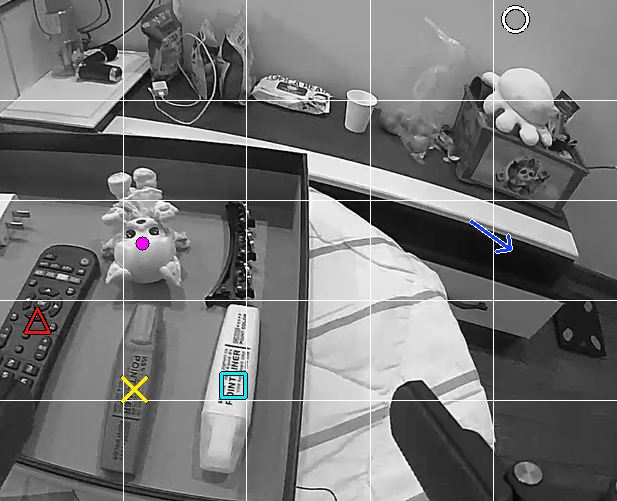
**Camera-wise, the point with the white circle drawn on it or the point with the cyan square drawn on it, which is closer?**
It's the point with the cyan square drawn on it.

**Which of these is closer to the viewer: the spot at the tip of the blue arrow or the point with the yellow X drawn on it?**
That's the point with the yellow X drawn on it.

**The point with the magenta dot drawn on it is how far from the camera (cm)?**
I'd estimate 24.4 centimetres.

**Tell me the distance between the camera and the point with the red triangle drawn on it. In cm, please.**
Somewhere near 21.6 centimetres.

